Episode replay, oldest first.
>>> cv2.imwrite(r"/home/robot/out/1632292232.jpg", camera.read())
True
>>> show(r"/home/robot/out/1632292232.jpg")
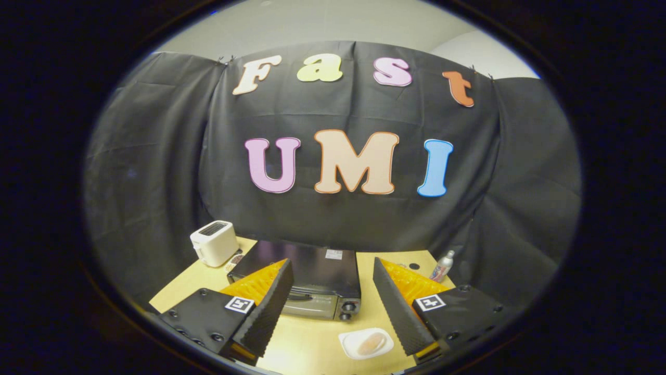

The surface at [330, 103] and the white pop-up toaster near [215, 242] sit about 0.816 m from each other.
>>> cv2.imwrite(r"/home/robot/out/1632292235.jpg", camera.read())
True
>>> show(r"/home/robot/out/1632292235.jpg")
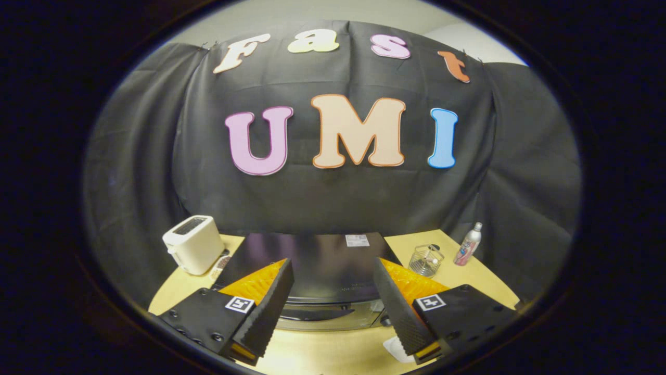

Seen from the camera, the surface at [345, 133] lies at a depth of 0.556 m.
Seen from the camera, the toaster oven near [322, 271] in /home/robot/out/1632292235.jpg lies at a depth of 0.260 m.
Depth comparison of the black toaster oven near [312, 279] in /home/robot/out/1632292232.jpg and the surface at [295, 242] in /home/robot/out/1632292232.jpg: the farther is the surface at [295, 242] in /home/robot/out/1632292232.jpg.
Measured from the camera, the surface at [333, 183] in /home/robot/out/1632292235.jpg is 0.625 m away.
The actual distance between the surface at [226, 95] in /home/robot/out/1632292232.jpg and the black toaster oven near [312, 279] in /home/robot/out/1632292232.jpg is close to 1.106 m.
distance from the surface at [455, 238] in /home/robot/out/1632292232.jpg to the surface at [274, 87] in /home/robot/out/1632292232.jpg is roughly 1.339 m
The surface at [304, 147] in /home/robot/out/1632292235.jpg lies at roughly 0.577 m from the camera.
